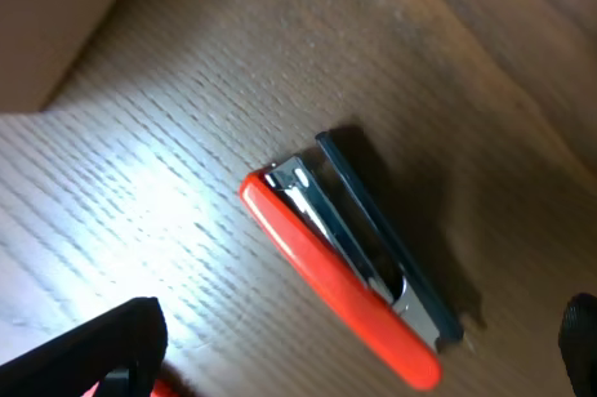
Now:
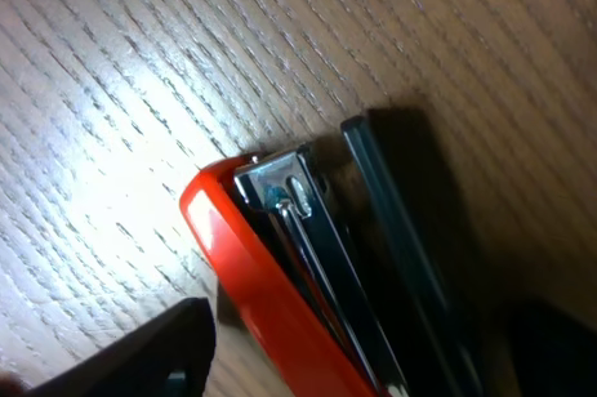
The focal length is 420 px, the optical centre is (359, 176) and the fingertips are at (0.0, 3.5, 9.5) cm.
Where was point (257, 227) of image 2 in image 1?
[281, 198]
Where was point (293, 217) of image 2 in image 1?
[299, 190]
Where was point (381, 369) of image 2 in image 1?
[359, 265]
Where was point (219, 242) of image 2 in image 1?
[263, 209]
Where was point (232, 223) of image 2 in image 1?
[268, 197]
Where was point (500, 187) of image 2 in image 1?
[408, 160]
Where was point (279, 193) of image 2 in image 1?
[289, 179]
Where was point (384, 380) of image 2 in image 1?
[363, 273]
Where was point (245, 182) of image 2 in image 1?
[271, 176]
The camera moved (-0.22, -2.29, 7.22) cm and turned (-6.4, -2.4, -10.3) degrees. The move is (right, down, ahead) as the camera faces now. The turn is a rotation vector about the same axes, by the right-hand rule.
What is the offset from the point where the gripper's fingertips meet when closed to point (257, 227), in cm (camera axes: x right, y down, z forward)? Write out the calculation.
In image 1: (281, 198)
Lens distortion: small
With the camera's turn undone = (281, 198) rotated by (6.4, 2.4, 10.3) degrees = (300, 139)
Shift in y = 139 − 227 = -88 px
Pixels from centre = 139 − 176 = -37 px
Depth = (focal length × move down − pixels from centre × move ahead) / shift = (420 × (-2.29) − (-37) × 7.22) / (-88) = (-961.8 − (-267.14)) / (-88) = -694.66 / (-88) = 7.9 cm
Right of the camera = (x − centre x) × depth / focal length = (257 − 359) × 7.9 / 420 = -1.9 cm
Down from the camera = (y − centre y) × depth / focal length = (227 − 176) × 7.9 / 420 = 1.0 cm
From the fingertips = (right, down, depth) − fingertips = (-1.9, 1.0, 7.9) − (0.0, 3.5, 9.5) = (-1.9, -2.5, -1.6) cm
If I closed now, would that point be between the fingertips? no
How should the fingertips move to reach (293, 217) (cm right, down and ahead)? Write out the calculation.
In image 1: (299, 190)
Lens distortion: small
With the camera's turn undone = (299, 190) rotated by (6.4, 2.4, 10.3) degrees = (319, 134)
Shift in y = 134 − 217 = -83 px
Pixels from centre = 134 − 176 = -42 px
Depth = (focal length × move down − pixels from centre × move ahead) / shift = (420 × (-2.29) − (-42) × 7.22) / (-83) = (-961.8 − (-303.24)) / (-83) = -658.56 / (-83) = 7.9 cm
Right of the camera = (x − centre x) × depth / focal length = (293 − 359) × 7.9 / 420 = -1.2 cm
Down from the camera = (y − centre y) × depth / focal length = (217 − 176) × 7.9 / 420 = 0.8 cm
From the fingertips = (right, down, depth) − fingertips = (-1.2, 0.8, 7.9) − (0.0, 3.5, 9.5) = (-1.2, -2.7, -1.6) cm
If I closed now, would that point be between the fingertips? no
